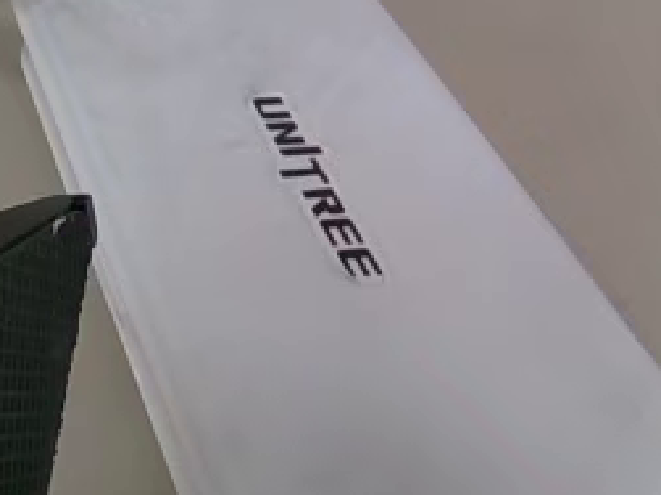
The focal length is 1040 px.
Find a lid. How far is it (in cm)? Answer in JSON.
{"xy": [449, 483], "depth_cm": 17.4}
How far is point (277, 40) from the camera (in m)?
0.26
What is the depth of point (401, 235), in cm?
21.7
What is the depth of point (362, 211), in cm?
22.1
